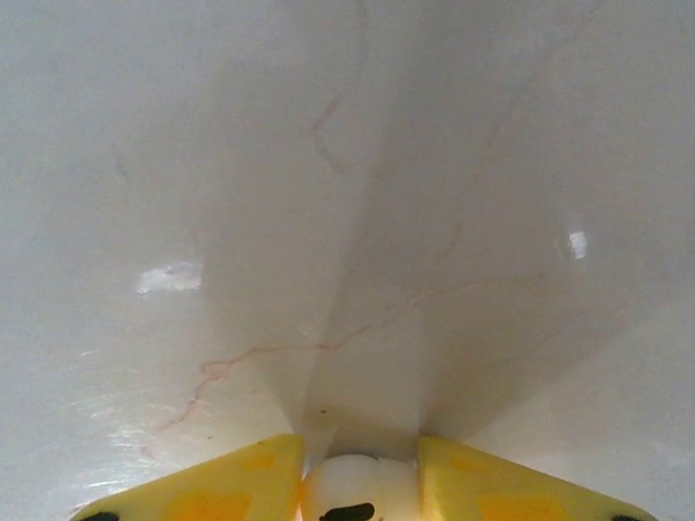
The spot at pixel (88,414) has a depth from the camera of 9 centimetres.
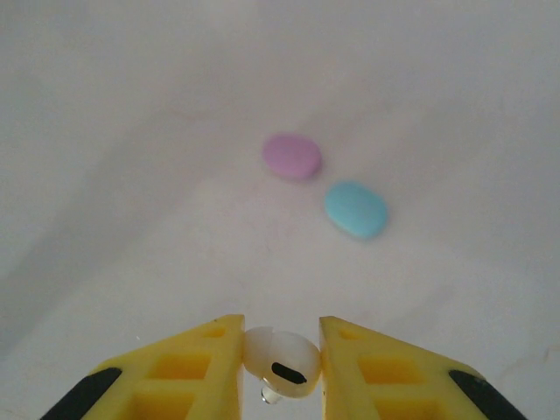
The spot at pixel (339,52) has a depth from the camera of 39 centimetres.
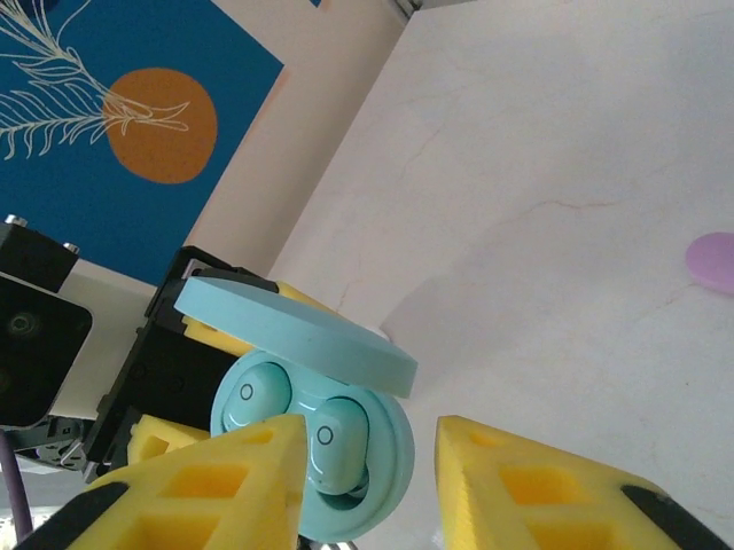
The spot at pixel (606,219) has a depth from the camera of 42 centimetres.
